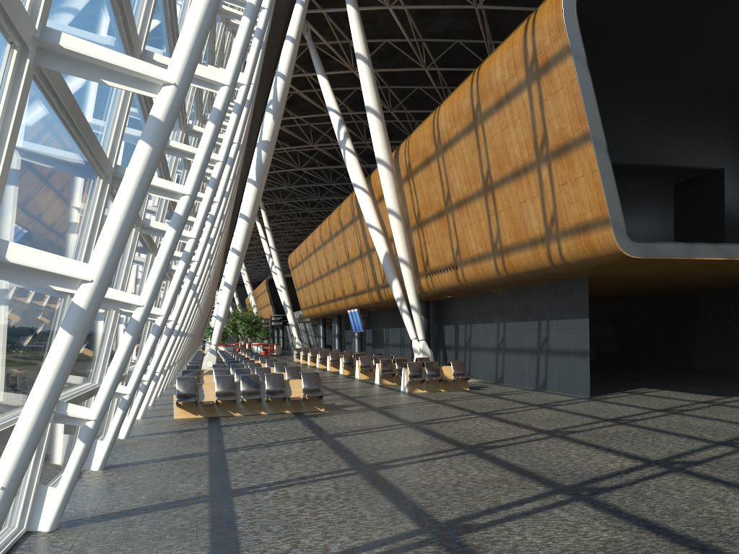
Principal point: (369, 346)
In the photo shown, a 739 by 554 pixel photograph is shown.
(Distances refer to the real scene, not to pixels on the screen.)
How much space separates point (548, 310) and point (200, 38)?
615 inches

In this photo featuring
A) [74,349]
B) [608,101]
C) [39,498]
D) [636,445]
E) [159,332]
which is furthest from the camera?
[608,101]

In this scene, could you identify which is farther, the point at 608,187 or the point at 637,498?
the point at 608,187

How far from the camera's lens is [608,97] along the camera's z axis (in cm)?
1839

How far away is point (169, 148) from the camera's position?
8564 millimetres

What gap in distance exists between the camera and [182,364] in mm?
34532

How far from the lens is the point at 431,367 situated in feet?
60.7

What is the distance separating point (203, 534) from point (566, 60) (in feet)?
35.1

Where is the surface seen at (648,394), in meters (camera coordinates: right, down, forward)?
(7.20, 1.24, 16.43)

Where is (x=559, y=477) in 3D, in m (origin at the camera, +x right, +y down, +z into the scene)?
(2.20, 1.53, 7.37)

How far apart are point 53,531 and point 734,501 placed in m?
6.42

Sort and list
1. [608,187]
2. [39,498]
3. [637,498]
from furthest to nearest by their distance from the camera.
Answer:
1. [608,187]
2. [637,498]
3. [39,498]

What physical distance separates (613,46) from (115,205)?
14.9 metres

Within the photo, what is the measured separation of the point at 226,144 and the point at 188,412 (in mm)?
6768

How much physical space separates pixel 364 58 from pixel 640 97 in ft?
27.9

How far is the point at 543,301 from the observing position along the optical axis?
18.1 meters

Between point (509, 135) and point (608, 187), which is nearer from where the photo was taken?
point (608, 187)

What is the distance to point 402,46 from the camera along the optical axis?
35.3 meters

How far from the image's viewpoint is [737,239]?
64.8 ft

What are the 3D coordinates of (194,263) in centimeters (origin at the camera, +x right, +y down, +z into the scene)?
(-308, -145, 1121)

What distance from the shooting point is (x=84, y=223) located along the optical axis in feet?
18.3

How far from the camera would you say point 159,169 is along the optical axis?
951 centimetres
